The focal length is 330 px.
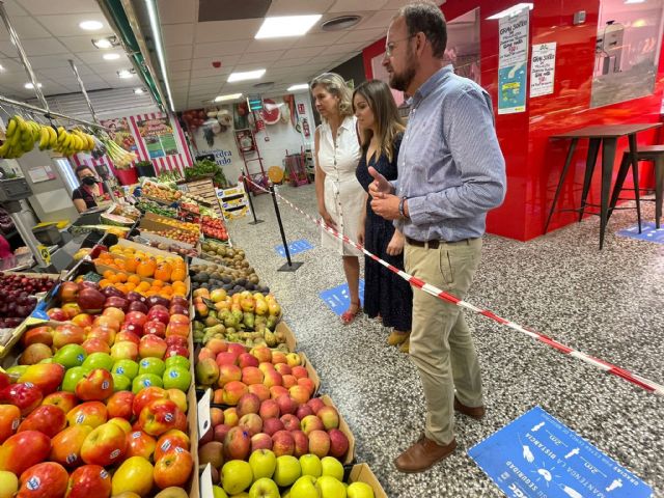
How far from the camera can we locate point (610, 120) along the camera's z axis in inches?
165

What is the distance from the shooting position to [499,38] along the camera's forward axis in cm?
355

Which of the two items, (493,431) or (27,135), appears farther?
(27,135)

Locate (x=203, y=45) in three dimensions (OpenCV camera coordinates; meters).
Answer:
(-1.87, -2.97, 4.86)

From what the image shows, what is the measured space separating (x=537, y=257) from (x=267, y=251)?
11.8 ft

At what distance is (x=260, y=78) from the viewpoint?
8273 millimetres

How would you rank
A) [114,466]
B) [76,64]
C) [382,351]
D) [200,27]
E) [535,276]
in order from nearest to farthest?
1. [114,466]
2. [382,351]
3. [535,276]
4. [200,27]
5. [76,64]

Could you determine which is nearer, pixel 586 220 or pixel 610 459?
pixel 610 459

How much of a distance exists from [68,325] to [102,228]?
7.30ft

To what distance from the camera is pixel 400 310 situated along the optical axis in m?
2.36

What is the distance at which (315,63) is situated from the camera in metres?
7.83

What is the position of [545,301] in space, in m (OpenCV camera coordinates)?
(1.77, 0.43, 2.76)

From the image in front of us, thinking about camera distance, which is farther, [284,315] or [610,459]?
[284,315]

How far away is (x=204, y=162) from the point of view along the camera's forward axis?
9266 millimetres

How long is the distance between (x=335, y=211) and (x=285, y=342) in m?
1.07

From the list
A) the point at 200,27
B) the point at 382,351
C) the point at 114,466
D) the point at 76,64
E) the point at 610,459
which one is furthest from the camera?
the point at 76,64

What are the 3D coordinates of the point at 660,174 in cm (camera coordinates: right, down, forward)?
(351, -79, 356)

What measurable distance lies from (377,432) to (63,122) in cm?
1076

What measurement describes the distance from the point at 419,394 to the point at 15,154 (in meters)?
3.53

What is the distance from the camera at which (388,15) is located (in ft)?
15.9

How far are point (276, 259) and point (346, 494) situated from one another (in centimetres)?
371

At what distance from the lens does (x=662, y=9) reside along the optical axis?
4.36m

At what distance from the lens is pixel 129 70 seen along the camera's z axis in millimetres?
6348
